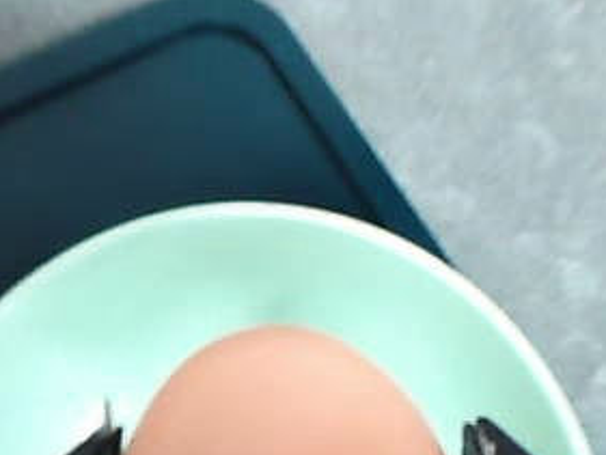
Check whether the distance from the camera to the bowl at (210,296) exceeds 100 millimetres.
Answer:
Yes.
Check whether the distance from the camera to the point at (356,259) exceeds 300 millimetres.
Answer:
No.
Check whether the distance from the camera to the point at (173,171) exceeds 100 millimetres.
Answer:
Yes.
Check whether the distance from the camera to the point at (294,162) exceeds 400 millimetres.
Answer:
No.
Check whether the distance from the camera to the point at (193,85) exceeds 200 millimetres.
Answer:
Yes.
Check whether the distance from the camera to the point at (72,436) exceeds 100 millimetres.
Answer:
Yes.
